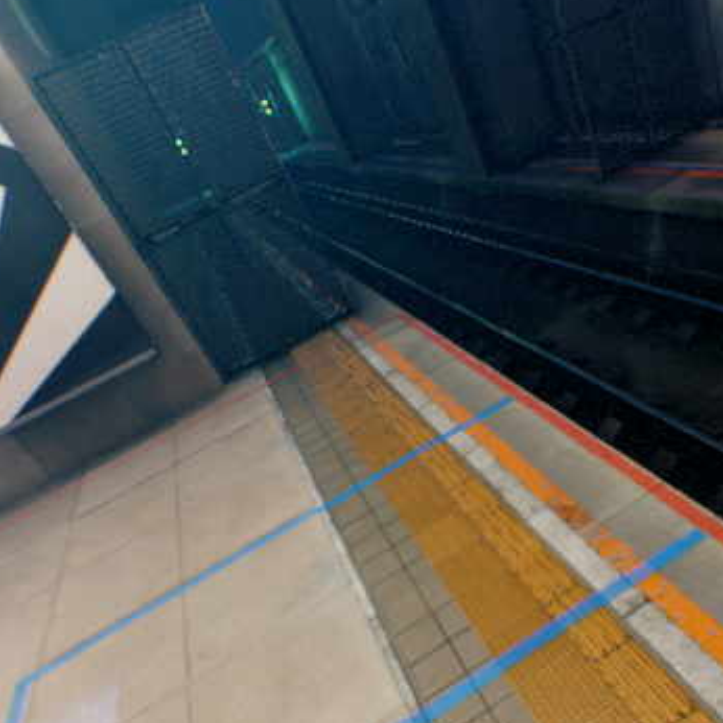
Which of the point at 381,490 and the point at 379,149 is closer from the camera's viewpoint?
the point at 381,490

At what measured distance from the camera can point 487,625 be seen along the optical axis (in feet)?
14.9

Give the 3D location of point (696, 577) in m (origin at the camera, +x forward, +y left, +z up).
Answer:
(4.04, -2.24, -1.44)

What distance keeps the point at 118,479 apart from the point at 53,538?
1.16 meters

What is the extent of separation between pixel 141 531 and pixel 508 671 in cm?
552

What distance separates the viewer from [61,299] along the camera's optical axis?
32.5ft

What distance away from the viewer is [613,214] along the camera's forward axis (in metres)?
12.3

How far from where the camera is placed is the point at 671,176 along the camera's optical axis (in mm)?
11191

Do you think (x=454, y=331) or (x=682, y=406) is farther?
(x=454, y=331)

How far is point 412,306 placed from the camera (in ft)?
49.5

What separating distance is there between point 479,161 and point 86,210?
9.87m

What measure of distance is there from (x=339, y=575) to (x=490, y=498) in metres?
1.49

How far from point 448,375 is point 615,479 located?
11.1 ft

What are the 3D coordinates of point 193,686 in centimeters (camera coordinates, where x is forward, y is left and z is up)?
(544, 133, -265)

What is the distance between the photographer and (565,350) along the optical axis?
1020cm

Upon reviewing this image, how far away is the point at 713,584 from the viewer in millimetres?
3937

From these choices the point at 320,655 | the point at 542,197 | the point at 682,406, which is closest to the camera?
the point at 320,655

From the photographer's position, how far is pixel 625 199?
458 inches

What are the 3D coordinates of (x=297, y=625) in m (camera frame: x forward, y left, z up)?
(5.49, 0.50, -2.21)

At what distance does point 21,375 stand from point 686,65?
40.2 feet

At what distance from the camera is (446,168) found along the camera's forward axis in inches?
811

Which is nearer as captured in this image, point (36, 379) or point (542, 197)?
point (36, 379)

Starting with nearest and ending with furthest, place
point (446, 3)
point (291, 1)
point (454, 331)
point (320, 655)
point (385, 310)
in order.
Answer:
1. point (320, 655)
2. point (385, 310)
3. point (454, 331)
4. point (446, 3)
5. point (291, 1)
